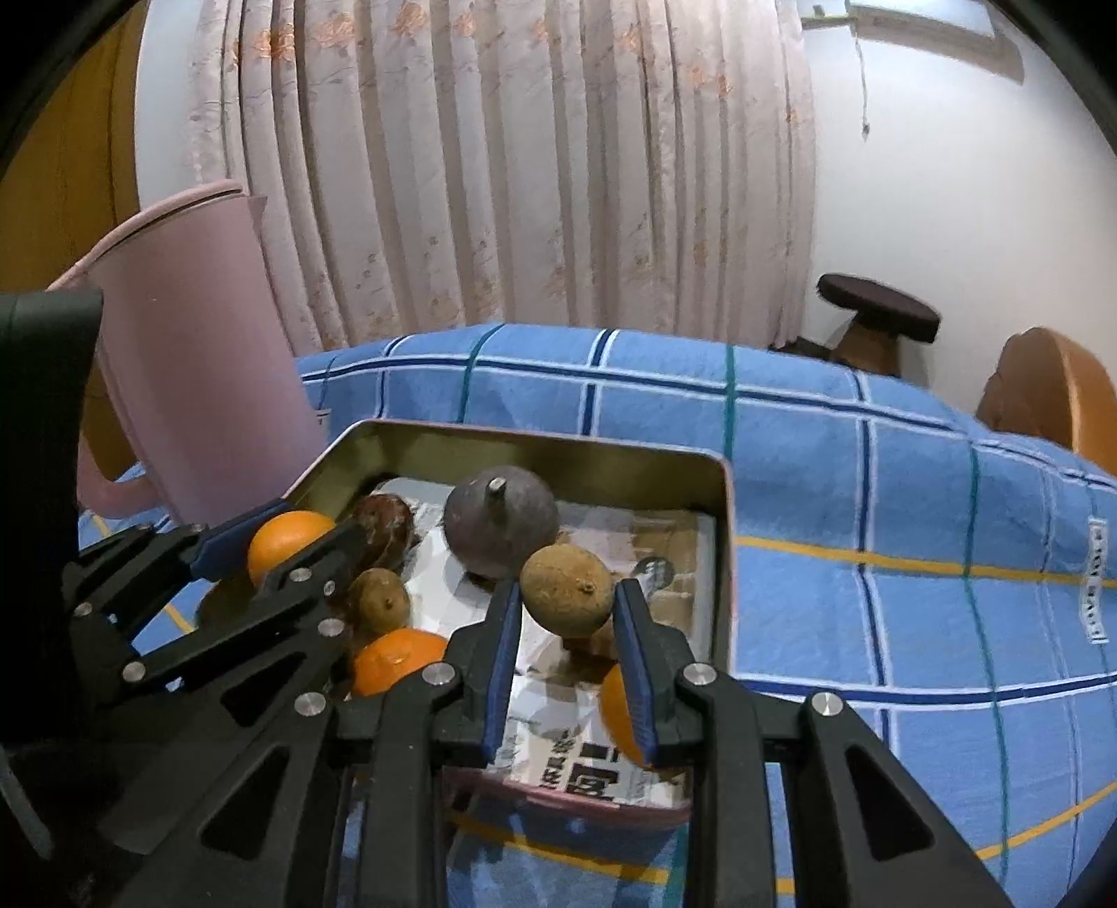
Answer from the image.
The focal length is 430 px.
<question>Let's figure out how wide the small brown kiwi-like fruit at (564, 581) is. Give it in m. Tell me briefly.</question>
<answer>The small brown kiwi-like fruit at (564, 581): about 0.026 m.</answer>
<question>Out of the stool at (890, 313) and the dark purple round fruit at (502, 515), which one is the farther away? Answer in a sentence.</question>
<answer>The stool lies farther out.</answer>
